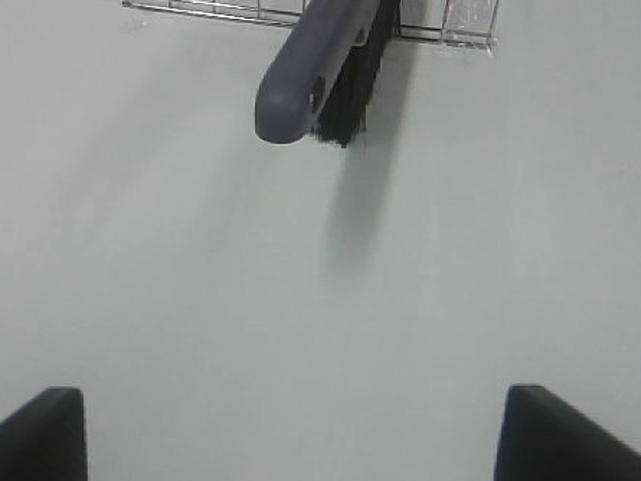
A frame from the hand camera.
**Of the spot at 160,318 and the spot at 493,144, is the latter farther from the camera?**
Yes

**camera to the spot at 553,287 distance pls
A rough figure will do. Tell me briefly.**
428 millimetres.

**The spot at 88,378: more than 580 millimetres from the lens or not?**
No

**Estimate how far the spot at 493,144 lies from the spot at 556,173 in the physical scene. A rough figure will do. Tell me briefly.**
Straight line: 46 millimetres.

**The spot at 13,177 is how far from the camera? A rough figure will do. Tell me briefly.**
About 459 millimetres from the camera.

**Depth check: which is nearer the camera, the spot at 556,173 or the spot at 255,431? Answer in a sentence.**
I'd say the spot at 255,431.

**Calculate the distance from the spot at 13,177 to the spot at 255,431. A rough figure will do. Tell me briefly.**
Around 236 millimetres, point to point.

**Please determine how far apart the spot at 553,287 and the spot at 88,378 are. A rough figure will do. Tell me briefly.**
Approximately 267 millimetres.

